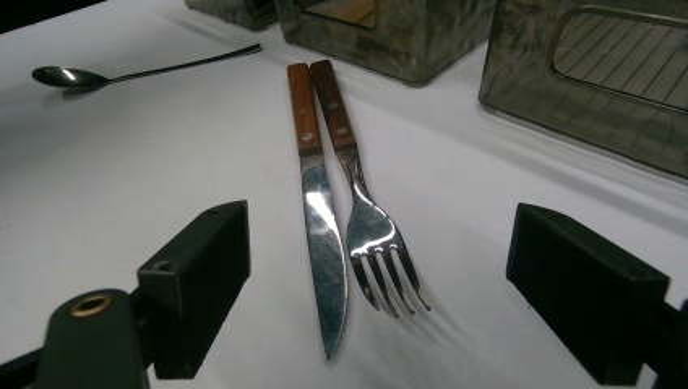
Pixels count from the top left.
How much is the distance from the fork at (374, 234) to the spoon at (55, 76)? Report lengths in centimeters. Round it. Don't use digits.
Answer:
Thirty centimetres
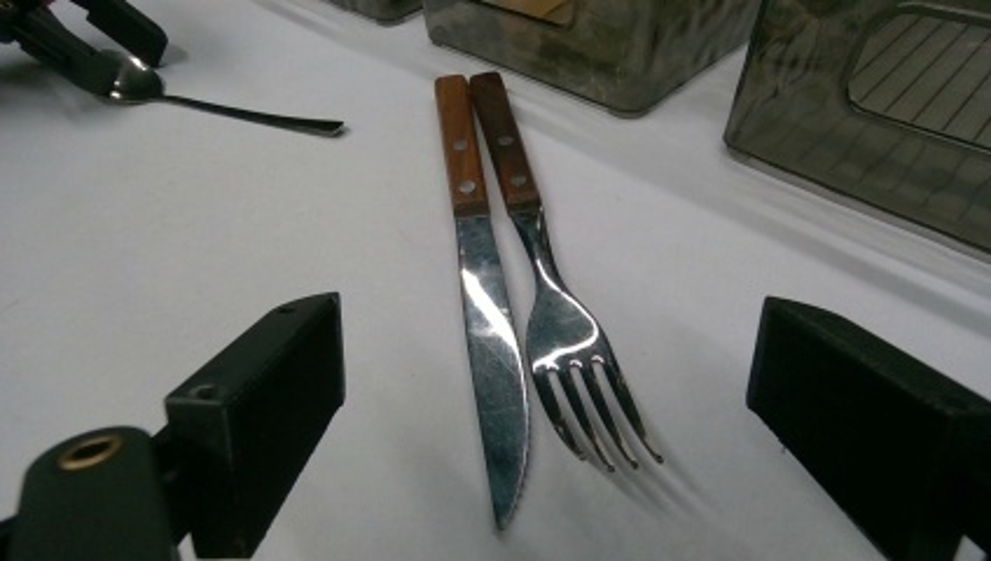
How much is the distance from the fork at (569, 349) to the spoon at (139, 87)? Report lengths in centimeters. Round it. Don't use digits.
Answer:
Twenty-nine centimetres
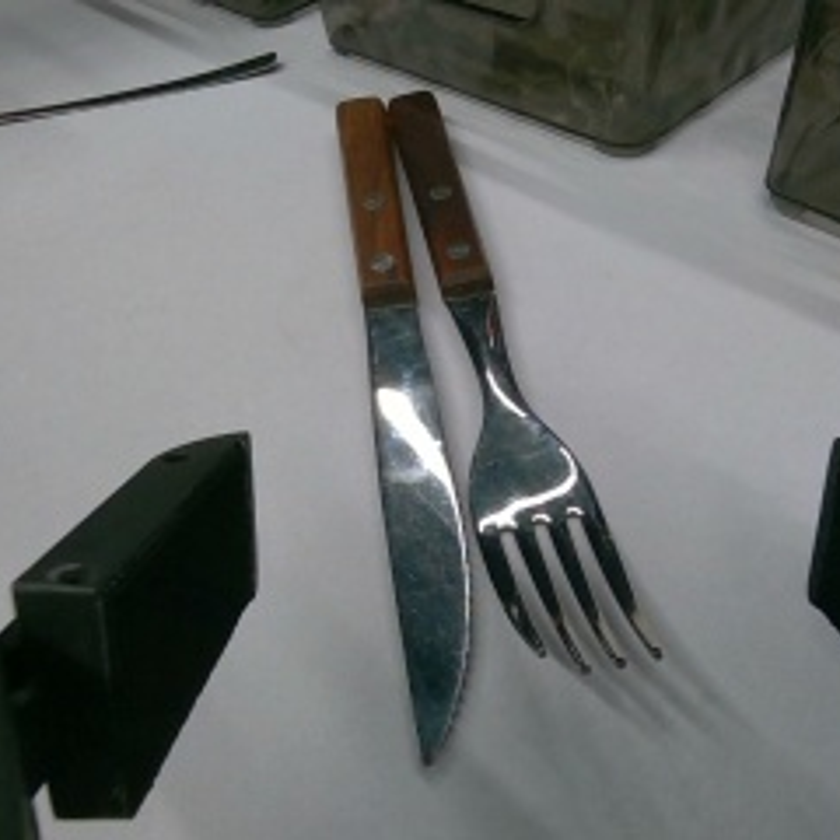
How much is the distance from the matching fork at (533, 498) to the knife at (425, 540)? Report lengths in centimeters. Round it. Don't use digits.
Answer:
Two centimetres
